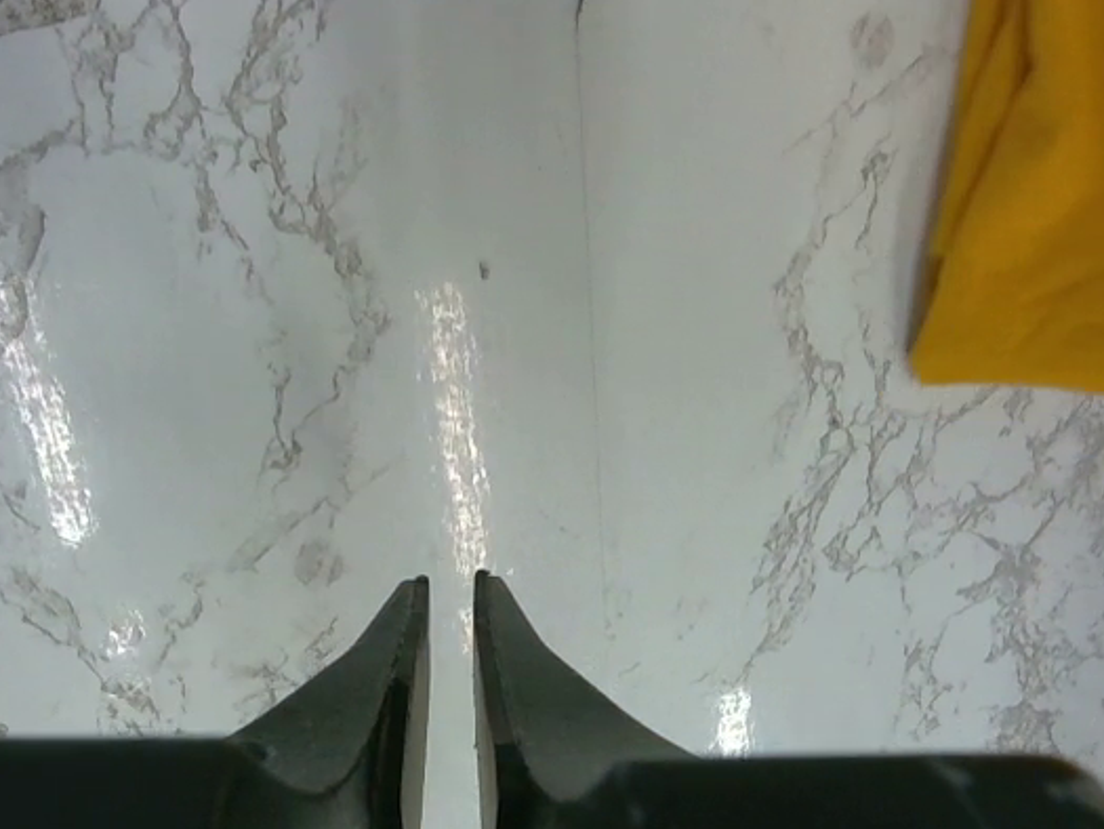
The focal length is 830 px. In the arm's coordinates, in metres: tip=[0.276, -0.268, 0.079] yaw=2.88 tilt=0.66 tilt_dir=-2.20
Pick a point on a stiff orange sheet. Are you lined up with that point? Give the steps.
Stiff orange sheet: at (1023, 272)
Spot straight below the gripper: (381, 500)
Offset right in the picture: about 0.177 m
Offset up in the picture: about 0.056 m
Picture right, in the arm's axes = (cos(yaw), sin(yaw)) = (cos(2.88), sin(2.88)) = (-0.966, 0.259)
Picture up, in the arm's axes = (-sin(yaw), cos(yaw)) = (-0.259, -0.966)
Move = offset right * picture right + offset up * picture up = 0.177 * (-0.966, 0.259) + 0.056 * (-0.259, -0.966) = (-0.185, -0.008) m
Goal = tip + move = (0.276, -0.268) + (-0.185, -0.008) = (0.091, -0.276) m
Length of the move = sqrt((-0.185)^2 + (-0.008)^2) = 0.185 m
Lined up (within 0.02 m)? 0.185 >= 0.02, so no
